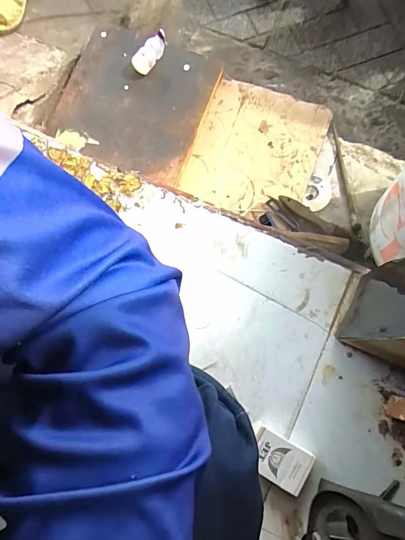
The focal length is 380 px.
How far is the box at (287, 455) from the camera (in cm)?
54.4
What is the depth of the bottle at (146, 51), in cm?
76.3
